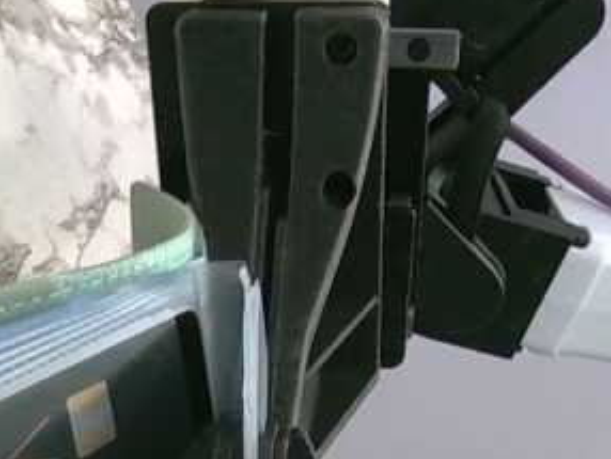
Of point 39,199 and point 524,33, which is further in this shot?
point 39,199

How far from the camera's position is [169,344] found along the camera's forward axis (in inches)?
5.80

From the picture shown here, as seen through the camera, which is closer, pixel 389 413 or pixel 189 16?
pixel 189 16

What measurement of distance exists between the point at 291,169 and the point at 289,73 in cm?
2.3

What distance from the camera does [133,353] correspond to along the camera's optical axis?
5.57 inches

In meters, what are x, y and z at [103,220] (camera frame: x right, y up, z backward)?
(-0.118, 0.004, -0.491)

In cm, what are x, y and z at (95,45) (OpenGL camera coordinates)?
(-13.4, 11.5, -54.9)

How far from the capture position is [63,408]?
0.132 metres

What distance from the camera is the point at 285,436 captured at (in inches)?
5.12

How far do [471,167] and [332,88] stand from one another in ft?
0.361

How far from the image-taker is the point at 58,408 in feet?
0.430

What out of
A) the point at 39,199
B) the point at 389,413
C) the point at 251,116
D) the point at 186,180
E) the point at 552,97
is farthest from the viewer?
the point at 389,413

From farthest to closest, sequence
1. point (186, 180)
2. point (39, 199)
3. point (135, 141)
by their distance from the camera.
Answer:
1. point (135, 141)
2. point (39, 199)
3. point (186, 180)

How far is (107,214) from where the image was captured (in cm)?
50.1

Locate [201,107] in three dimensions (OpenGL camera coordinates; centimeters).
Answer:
(-2.5, 2.8, -20.3)

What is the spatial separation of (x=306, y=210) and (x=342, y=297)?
0.037 metres

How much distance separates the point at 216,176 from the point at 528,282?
157mm

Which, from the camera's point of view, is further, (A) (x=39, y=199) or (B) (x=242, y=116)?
(A) (x=39, y=199)

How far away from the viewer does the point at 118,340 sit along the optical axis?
139 millimetres

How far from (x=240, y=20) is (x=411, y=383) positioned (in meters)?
0.588

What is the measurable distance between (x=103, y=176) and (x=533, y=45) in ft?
0.970

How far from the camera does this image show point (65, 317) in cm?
13.9

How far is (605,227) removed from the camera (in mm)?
330
